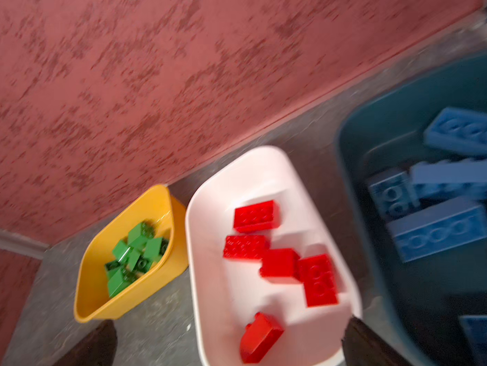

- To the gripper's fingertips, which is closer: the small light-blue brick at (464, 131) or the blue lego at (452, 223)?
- the blue lego
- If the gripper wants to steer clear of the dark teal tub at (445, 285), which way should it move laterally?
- left
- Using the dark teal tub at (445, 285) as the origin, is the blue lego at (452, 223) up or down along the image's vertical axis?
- up
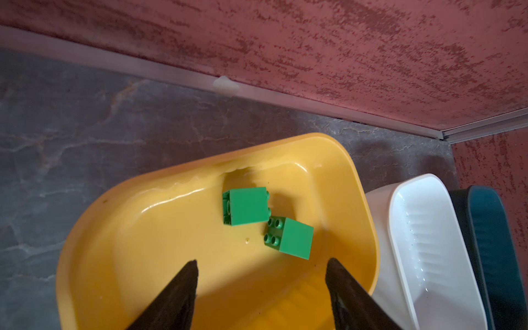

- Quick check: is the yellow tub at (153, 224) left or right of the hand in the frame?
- left
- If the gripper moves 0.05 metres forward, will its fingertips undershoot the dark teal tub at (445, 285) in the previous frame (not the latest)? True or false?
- true
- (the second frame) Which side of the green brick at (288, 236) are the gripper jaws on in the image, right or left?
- left
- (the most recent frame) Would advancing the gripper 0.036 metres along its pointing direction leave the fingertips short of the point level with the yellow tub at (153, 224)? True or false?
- true
